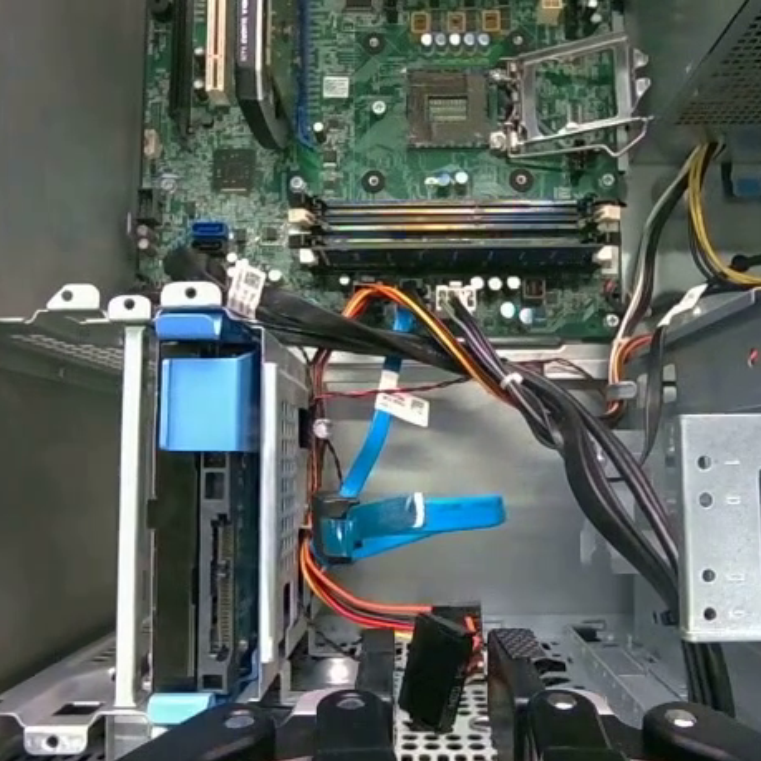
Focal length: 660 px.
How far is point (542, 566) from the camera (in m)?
0.335
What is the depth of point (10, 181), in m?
0.211
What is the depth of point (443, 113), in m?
0.335
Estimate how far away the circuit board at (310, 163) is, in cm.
33.6
